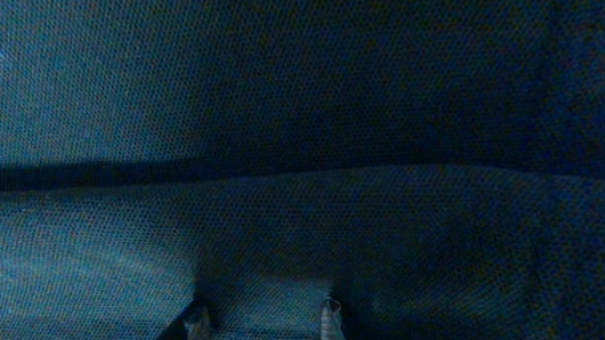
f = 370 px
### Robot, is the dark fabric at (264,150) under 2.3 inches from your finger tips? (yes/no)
Yes

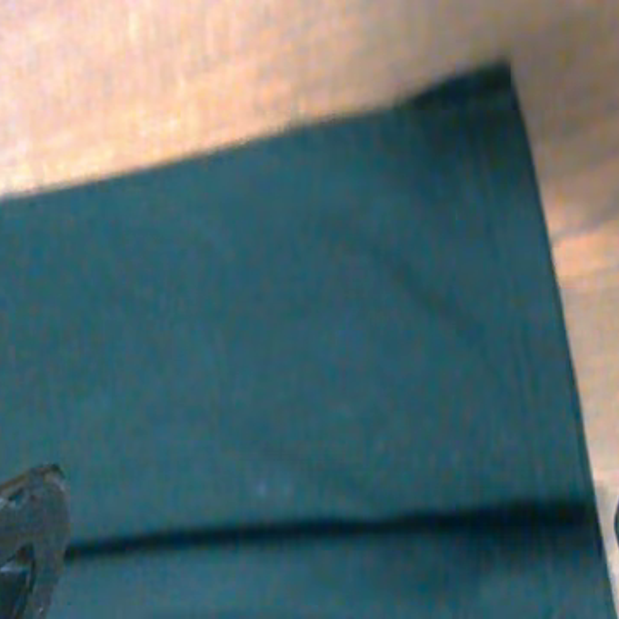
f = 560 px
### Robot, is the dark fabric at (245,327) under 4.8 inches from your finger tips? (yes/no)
No

